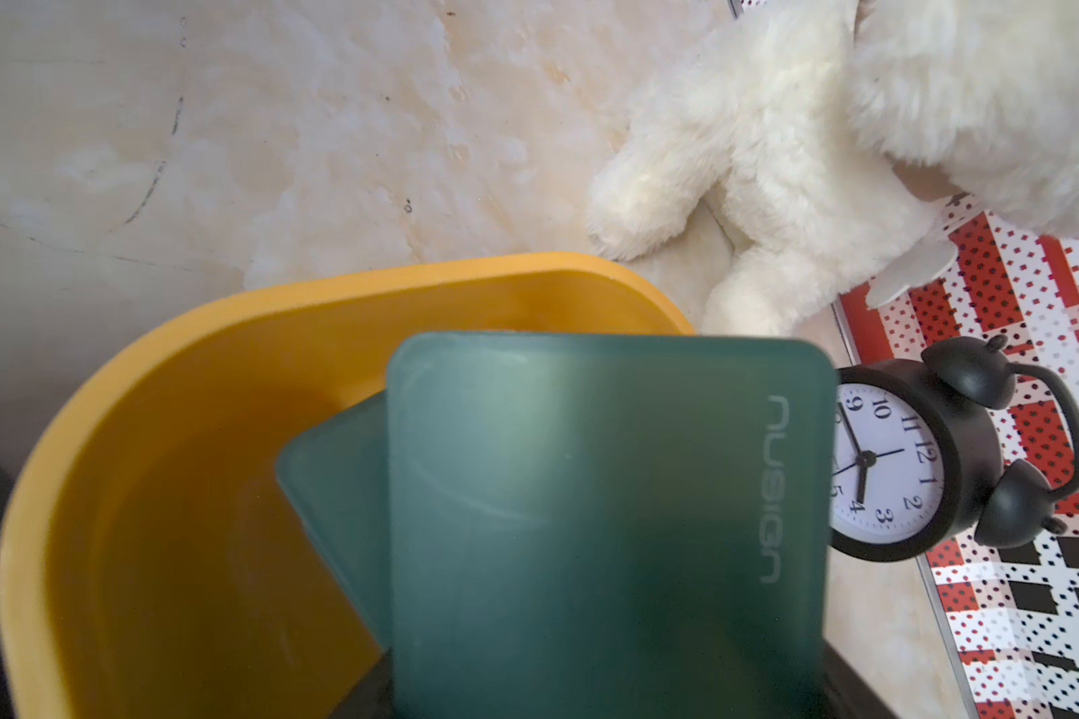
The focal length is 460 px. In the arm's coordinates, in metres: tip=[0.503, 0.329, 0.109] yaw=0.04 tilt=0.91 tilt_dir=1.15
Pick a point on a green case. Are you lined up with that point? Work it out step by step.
Green case: pixel (632, 429)
Spot straight below the gripper: (479, 614)
Gap right in the picture ≈ -0.018 m (measured parallel to the ground, though from here the point appears right of the landing spot)
Gap up in the picture ≈ 0.035 m
Picture right, in the arm's axes = (cos(yaw), sin(yaw)) = (cos(0.04), sin(0.04)) = (0.999, 0.040)
Picture up, in the arm's axes = (-sin(yaw), cos(yaw)) = (-0.040, 0.999)
Move = gap right * picture right + gap up * picture up = -0.018 * (0.999, 0.040) + 0.035 * (-0.040, 0.999) = (-0.019, 0.034) m
Goal = tip + move = (0.503, 0.329) + (-0.019, 0.034) = (0.484, 0.363) m
Distance to move = sqrt((-0.019)^2 + 0.034^2) = 0.039 m
Lined up (within 0.02 m)? 0.039 >= 0.02, so no
